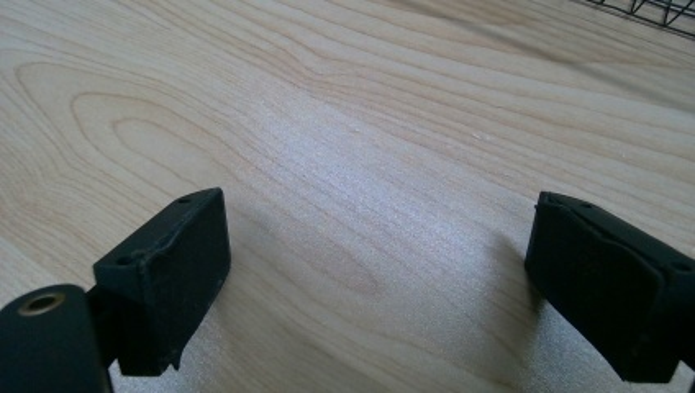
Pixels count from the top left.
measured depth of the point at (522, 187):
111 mm
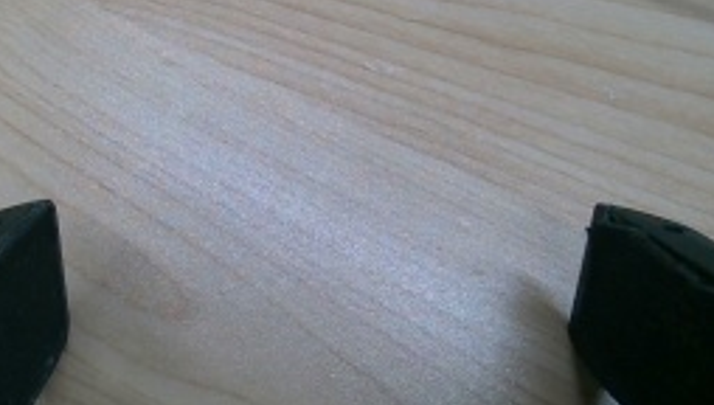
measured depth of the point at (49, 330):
80 mm
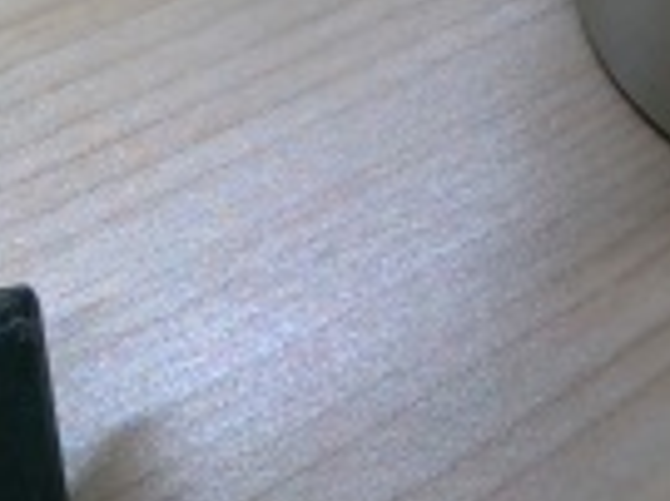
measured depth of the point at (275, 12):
124 mm
